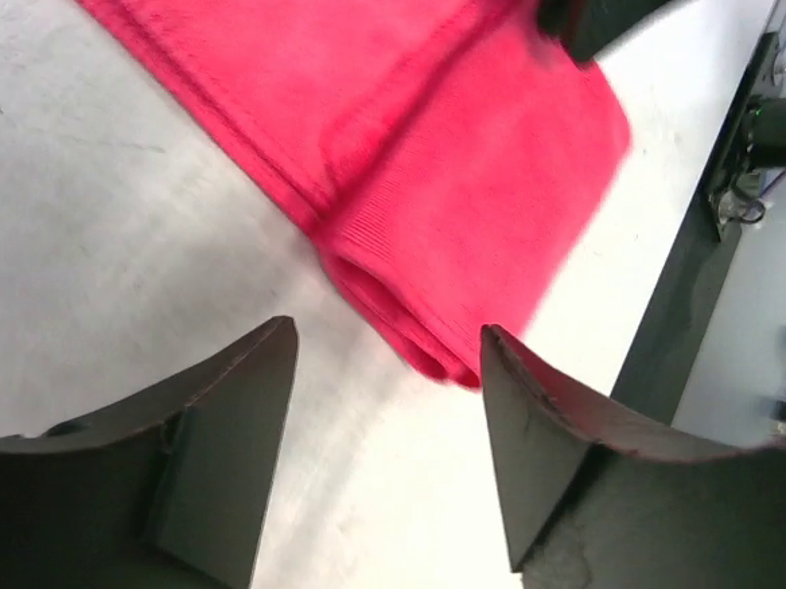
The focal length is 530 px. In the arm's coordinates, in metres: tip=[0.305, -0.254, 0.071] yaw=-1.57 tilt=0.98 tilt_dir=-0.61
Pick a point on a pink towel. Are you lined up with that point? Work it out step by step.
Pink towel: at (381, 84)
Spot straight below the gripper: (300, 305)
Error right in the image ≈ 0.031 m
Error up in the image ≈ 0.079 m
Image right, in the arm's axes = (cos(yaw), sin(yaw)) = (cos(-1.57), sin(-1.57)) = (0.001, -1.000)
Image up, in the arm's axes = (-sin(yaw), cos(yaw)) = (1.000, 0.001)
Move = error right × image right + error up × image up = 0.031 × (0.001, -1.000) + 0.079 × (1.000, 0.001) = (0.079, -0.031) m
Goal = tip + move = (0.305, -0.254) + (0.079, -0.031) = (0.384, -0.285) m
Length of the move = √(0.079² + (-0.031)²) = 0.085 m
Lined up (within 0.02 m)? 0.085 ≥ 0.02, so no
